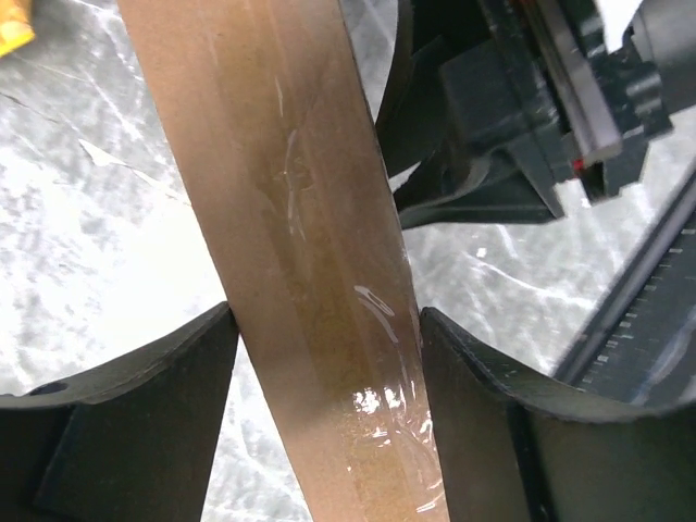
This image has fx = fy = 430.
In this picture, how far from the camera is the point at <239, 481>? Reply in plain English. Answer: It's about 35.9 centimetres away.
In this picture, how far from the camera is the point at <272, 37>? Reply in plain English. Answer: It's about 11.8 centimetres away.
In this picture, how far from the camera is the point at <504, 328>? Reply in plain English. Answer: It's about 37.9 centimetres away.
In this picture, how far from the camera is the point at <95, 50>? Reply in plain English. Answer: It's about 27.1 centimetres away.
